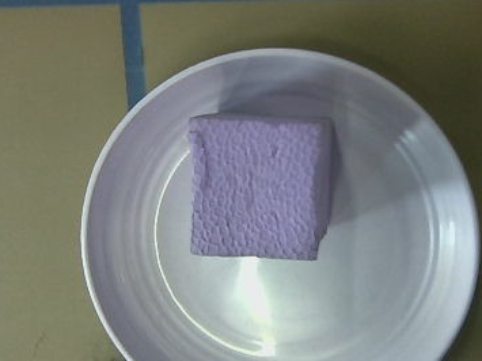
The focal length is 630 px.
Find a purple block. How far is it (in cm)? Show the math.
Location: (262, 168)
Endpoints: (256, 256), (261, 117)
Apparent span = sqrt((261 - 256)^2 + (256 - 117)^2) = 139 px
Real span ≈ 5.9 cm
Depth = focal length * real span / apparent span = 630 * 5.9 / 139 = 26.7 cm
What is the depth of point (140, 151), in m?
0.31
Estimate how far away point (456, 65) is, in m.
0.31
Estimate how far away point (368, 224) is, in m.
0.33
